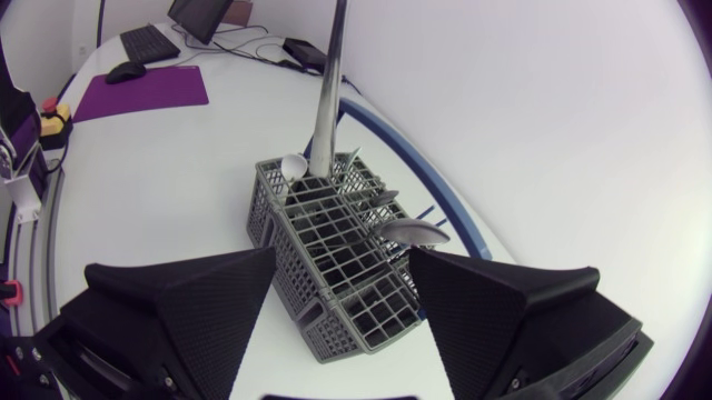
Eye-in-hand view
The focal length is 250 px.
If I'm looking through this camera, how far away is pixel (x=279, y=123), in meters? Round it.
~0.55 m

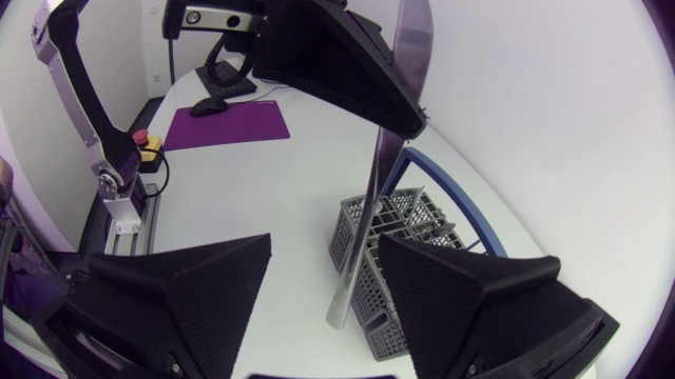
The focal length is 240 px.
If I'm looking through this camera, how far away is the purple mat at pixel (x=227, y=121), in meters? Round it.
~0.65 m

